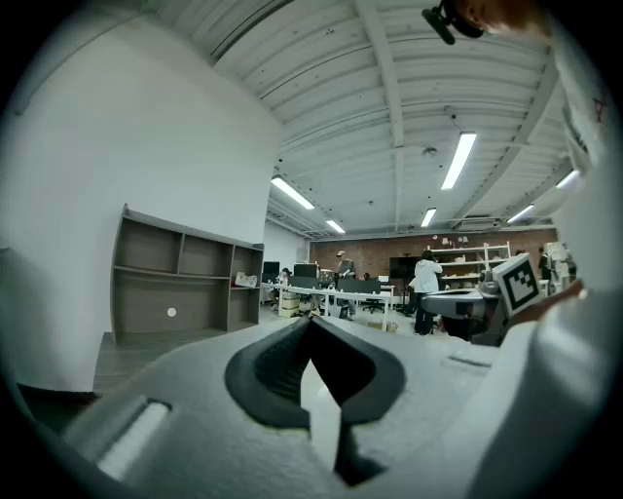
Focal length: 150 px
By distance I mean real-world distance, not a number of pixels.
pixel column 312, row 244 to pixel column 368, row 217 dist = 2.3 metres
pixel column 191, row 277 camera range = 0.6 metres
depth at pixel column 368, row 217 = 4.3 metres
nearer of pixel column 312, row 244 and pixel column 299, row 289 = pixel column 299, row 289
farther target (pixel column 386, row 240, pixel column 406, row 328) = pixel column 386, row 240
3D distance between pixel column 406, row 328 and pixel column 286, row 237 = 4.6 metres
